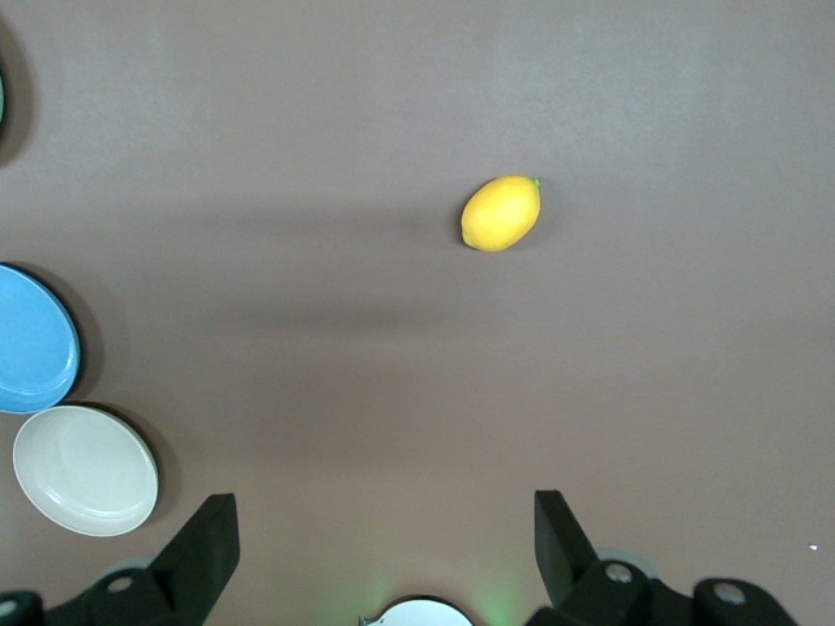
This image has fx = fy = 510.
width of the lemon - 3 inches
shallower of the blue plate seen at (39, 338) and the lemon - The lemon
